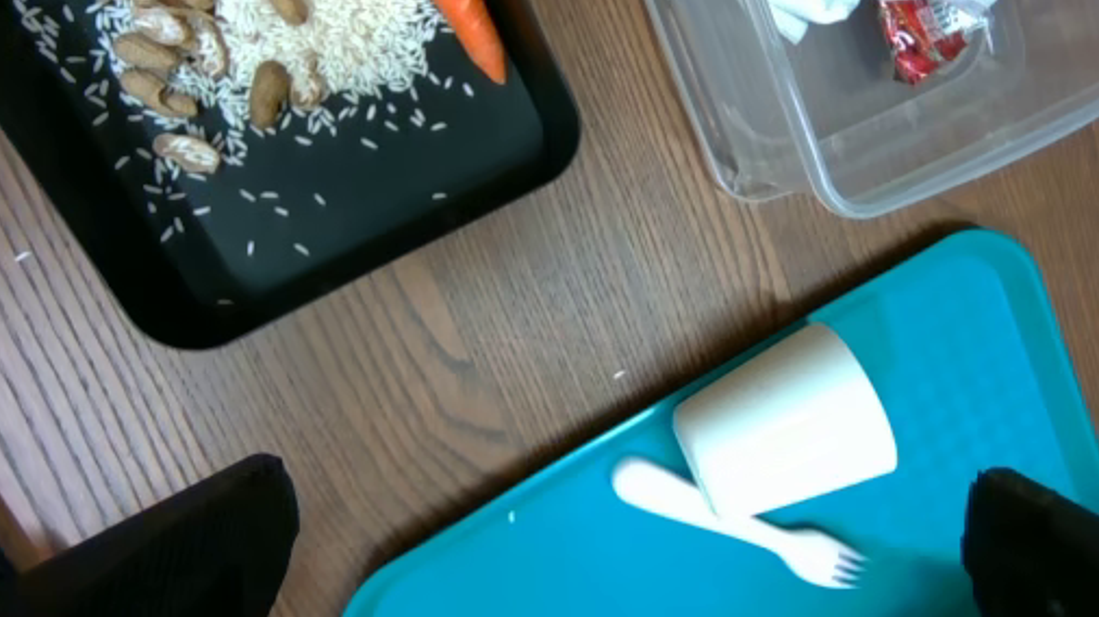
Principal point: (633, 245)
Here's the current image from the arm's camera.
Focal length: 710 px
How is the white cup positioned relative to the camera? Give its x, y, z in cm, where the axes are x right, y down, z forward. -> 6.8, 8.3, 31.9
